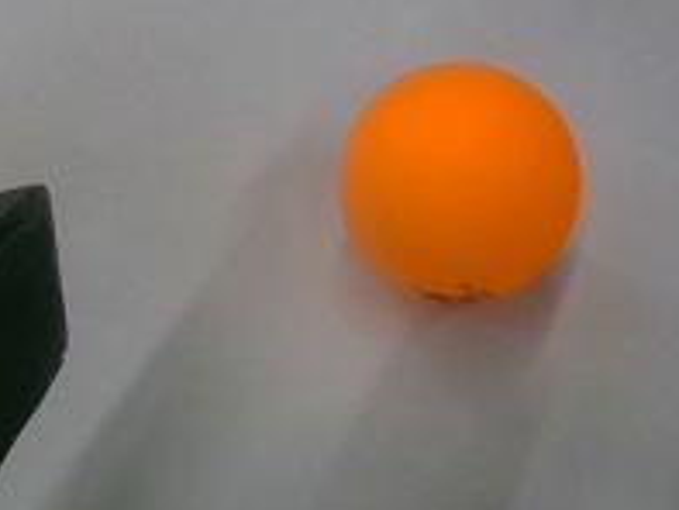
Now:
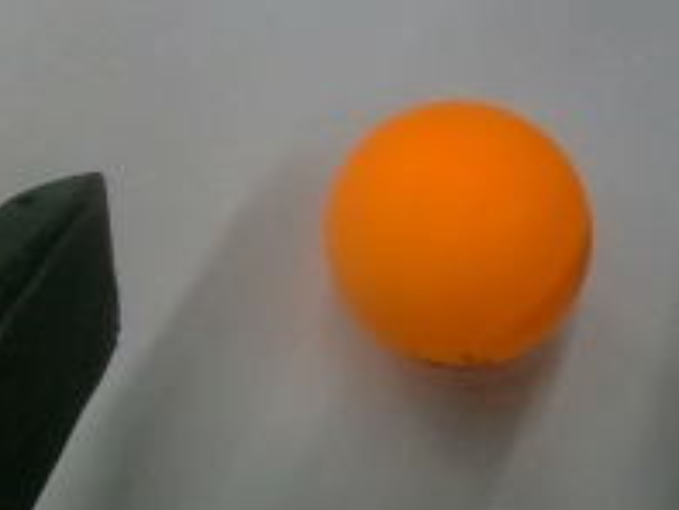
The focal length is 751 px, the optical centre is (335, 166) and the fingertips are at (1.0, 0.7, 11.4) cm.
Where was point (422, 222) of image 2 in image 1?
[426, 165]
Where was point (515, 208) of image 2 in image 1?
[510, 152]
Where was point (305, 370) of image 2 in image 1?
[320, 318]
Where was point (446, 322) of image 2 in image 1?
[449, 256]
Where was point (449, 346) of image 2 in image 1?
[452, 279]
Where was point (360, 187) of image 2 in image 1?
[370, 142]
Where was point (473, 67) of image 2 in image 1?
[477, 50]
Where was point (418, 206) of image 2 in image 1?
[423, 151]
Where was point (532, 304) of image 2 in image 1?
[528, 244]
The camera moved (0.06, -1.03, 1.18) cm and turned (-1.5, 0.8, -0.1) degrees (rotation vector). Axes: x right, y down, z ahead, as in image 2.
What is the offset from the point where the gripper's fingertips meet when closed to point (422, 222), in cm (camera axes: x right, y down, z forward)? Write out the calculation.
Match in image 1: (426, 165)
Lens distortion: small
Without the rotation = (426, 165) rotated by (1.5, -0.8, 0.1) degrees = (415, 146)
Parallax in y = 146 - 222 = -76 px
Pixels from centre = 146 - 166 = -20 px
Depth = (focal length × move down - pixels from centre × move ahead) / parallax = (751 × (-1.03) - (-20) × 1.18) / (-76) = (-773.53 - (-23.6)) / (-76) = -749.93 / (-76) = 9.9 cm
Right of the camera = (x - centre x) × depth / focal length = (422 - 335) × 9.9 / 751 = 1.1 cm
Down from the camera = (y - centre y) × depth / focal length = (222 - 166) × 9.9 / 751 = 0.7 cm
From the fingertips = (right, down, depth) - fingertips = (1.1, 0.7, 9.9) - (1.0, 0.7, 11.4) = (0.1, 0.0, -1.5) cm
If I closed now, would that point be between the fingertips? yes
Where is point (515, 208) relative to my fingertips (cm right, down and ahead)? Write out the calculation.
Match in image 1: (510, 152)
Lens distortion: small
Without the rotation = (510, 152) rotated by (1.5, -0.8, 0.1) degrees = (499, 133)
Parallax in y = 133 - 208 = -75 px
Pixels from centre = 133 - 166 = -33 px
Depth = (focal length × move down - pixels from centre × move ahead) / parallax = (751 × (-1.03) - (-33) × 1.18) / (-75) = (-773.53 - (-38.94)) / (-75) = -734.59 / (-75) = 9.8 cm
Right of the camera = (x - centre x) × depth / focal length = (515 - 335) × 9.8 / 751 = 2.3 cm
Down from the camera = (y - centre y) × depth / focal length = (208 - 166) × 9.8 / 751 = 0.5 cm
From the fingertips = (right, down, depth) - fingertips = (2.3, 0.5, 9.8) - (1.0, 0.7, 11.4) = (1.3, -0.2, -1.6) cm
If I closed now, would that point be between the fingertips? yes
